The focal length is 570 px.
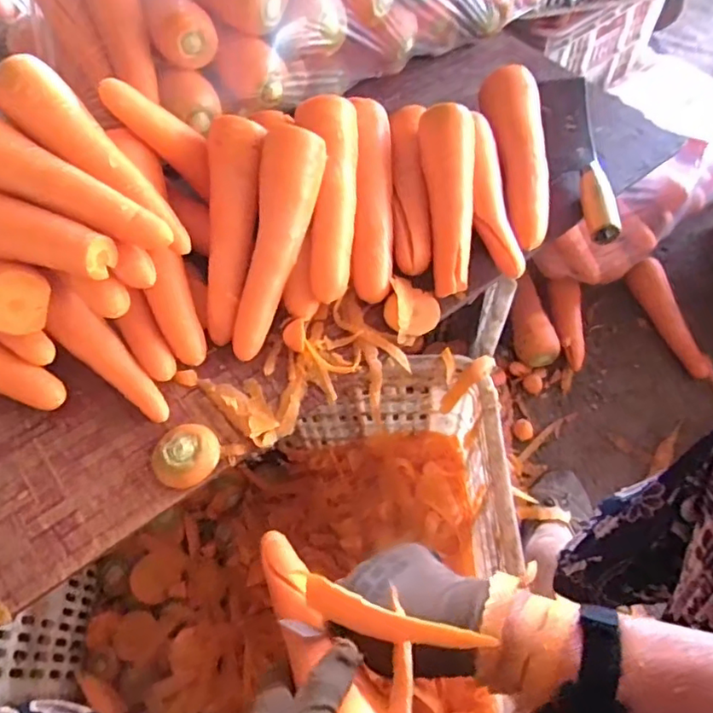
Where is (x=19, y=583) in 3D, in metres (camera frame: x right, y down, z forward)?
(-0.255, 0.172, 0.435)

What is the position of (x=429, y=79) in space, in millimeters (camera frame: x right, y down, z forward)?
(95, -362, 752)

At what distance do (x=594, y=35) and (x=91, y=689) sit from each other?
3.900ft

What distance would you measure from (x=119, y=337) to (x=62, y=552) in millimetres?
182

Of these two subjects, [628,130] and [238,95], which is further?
[628,130]

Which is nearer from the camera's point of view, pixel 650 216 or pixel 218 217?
pixel 218 217

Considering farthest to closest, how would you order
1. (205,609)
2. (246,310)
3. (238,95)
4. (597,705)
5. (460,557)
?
1. (205,609)
2. (460,557)
3. (238,95)
4. (246,310)
5. (597,705)

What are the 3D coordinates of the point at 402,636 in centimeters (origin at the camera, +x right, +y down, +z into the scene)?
(2.9, 18.1, 37.0)

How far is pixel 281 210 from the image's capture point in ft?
1.676

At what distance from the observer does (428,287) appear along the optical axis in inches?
21.95

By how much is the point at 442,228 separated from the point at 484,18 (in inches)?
11.61

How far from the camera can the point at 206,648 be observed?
2.237ft

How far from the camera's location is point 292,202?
50.8 centimetres

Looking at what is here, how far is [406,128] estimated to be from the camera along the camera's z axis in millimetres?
607

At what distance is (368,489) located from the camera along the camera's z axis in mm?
708

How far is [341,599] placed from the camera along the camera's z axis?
0.402 meters

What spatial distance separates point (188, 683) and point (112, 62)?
26.10 inches

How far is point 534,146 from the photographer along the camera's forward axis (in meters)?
0.608

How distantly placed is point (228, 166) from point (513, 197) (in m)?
0.284

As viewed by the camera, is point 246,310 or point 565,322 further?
point 565,322

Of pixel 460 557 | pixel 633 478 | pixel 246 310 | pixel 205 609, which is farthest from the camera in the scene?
pixel 633 478

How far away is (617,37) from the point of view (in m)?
0.999

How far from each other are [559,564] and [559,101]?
53.1cm
